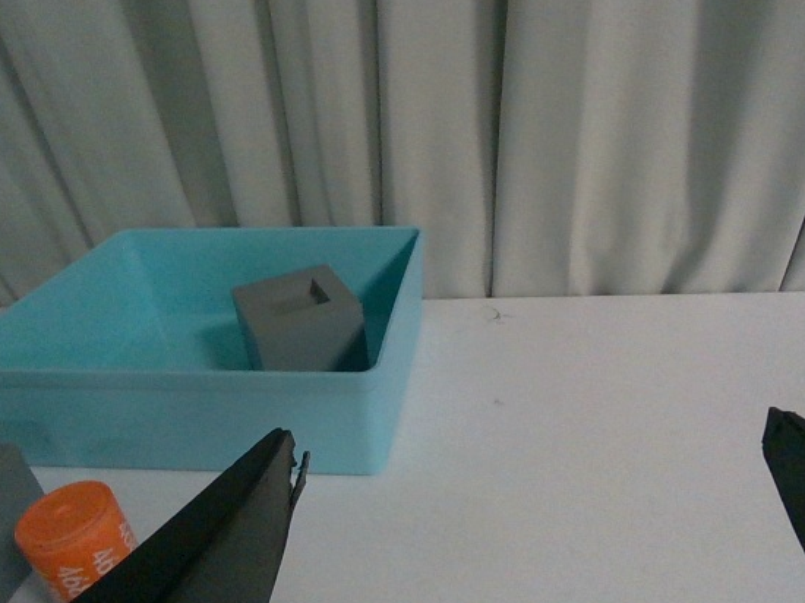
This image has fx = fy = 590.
- Which way should the wrist shift in the image, left or right, to go from hovering above the square-recess gray cube near (300, 318) to hovering above the orange cylinder near (72, 533)?
A) right B) left
- B) left
- In image terms, which way, right or left, should the gripper shift to go from the orange cylinder near (72, 533) over to the square-recess gray cube near (300, 318)?
A) left B) right
- B) right
- Would the orange cylinder near (72, 533) need a longer hook than the square-recess gray cube near (300, 318) to pull it in to the camera?
A) no B) yes
- A) no
- Suppose a haze effect is added that grows stronger toward the top of the picture; which of the orange cylinder near (72, 533) or the square-recess gray cube near (300, 318) looks hazier?
A) the square-recess gray cube B) the orange cylinder
- A) the square-recess gray cube
- When rendering a z-buffer whose values increase with distance from the camera, which has the smaller value, the square-recess gray cube near (300, 318) or the orange cylinder near (72, 533)?
A) the orange cylinder B) the square-recess gray cube
- A) the orange cylinder
